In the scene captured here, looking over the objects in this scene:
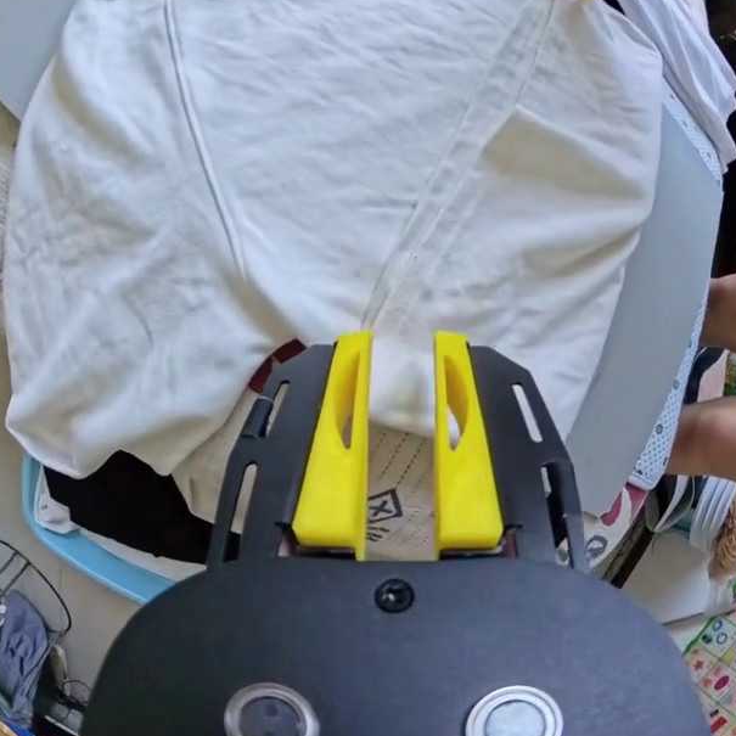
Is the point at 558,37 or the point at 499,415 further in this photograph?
the point at 558,37

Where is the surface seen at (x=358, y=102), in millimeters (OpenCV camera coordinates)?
(-10, -164, 172)

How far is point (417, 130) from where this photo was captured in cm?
18.1

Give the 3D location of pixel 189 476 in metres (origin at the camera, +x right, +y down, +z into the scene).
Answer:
(-0.130, 0.080, 0.226)

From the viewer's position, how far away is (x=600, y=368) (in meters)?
0.228

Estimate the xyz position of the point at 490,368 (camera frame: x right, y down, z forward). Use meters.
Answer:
(0.037, 0.000, 0.099)

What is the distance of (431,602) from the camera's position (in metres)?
0.048

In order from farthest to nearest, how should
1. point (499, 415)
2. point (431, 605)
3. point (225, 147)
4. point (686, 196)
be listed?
point (686, 196) > point (225, 147) > point (499, 415) > point (431, 605)

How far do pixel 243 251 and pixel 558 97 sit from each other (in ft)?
0.871

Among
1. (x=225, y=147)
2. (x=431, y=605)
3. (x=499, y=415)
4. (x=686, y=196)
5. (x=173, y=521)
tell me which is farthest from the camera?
(x=173, y=521)

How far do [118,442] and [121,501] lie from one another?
249 millimetres

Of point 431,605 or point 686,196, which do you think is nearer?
point 431,605

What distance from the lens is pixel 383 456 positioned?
222mm

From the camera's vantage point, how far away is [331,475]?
76mm

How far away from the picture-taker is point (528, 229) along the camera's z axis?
0.663 ft

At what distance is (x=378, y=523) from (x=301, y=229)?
0.204m

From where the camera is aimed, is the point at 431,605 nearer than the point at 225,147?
Yes

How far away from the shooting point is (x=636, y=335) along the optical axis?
230 mm

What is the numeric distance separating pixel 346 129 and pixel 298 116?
0.101 ft

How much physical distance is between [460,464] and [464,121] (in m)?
0.220

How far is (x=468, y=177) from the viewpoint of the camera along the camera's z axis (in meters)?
0.191

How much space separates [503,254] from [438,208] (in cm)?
5.3

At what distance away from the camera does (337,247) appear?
7.33 inches
